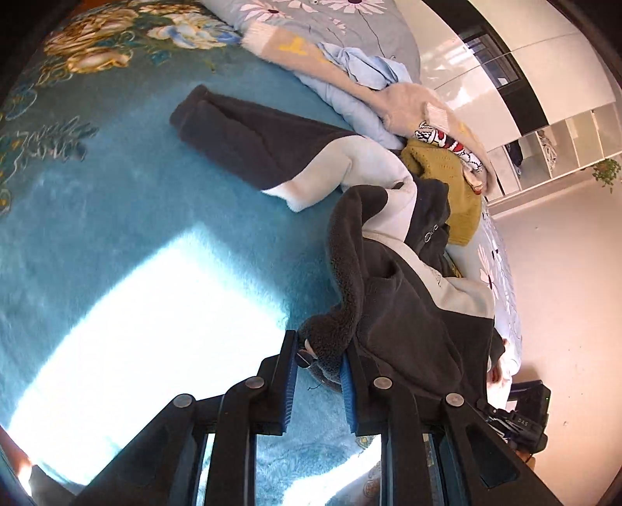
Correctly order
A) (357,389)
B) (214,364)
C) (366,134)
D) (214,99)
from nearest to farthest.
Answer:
(357,389), (214,364), (214,99), (366,134)

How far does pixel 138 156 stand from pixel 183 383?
20.4 cm

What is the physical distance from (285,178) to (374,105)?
297 millimetres

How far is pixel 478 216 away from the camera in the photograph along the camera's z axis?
49.6 centimetres

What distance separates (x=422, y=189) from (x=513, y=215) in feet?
11.686

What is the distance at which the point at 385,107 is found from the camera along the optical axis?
0.370 meters

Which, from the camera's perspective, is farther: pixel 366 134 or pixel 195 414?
pixel 366 134

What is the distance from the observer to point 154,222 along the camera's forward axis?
16.1 centimetres

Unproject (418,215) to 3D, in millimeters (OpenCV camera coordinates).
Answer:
(167, -94, 351)

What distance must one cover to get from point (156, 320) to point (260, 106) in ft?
0.896

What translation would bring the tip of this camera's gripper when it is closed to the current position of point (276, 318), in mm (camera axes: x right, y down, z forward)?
(-35, 6, 84)

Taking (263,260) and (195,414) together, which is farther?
(263,260)

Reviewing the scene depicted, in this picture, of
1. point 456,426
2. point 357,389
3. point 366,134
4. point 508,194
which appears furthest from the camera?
point 508,194

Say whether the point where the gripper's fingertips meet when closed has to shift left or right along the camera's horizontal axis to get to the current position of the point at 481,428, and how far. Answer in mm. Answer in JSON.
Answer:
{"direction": "right", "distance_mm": 51}

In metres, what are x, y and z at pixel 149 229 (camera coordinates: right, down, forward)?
(-0.135, -0.036, 0.158)

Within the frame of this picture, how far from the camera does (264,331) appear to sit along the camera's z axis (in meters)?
0.204

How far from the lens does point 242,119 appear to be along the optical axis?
230 millimetres

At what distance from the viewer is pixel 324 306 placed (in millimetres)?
254

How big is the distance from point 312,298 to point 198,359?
0.129 meters

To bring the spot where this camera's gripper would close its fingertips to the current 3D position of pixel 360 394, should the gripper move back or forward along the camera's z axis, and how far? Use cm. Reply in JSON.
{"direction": "back", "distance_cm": 5.9}

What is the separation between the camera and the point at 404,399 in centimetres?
6.5

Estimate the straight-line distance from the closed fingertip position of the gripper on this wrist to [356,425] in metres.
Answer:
0.070

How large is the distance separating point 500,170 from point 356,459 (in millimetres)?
2111

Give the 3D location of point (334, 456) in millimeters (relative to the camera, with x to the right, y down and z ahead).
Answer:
(21, 199, 204)

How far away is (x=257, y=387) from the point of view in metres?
0.072

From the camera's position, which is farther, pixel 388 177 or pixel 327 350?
pixel 388 177

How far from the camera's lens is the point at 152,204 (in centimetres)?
16.3
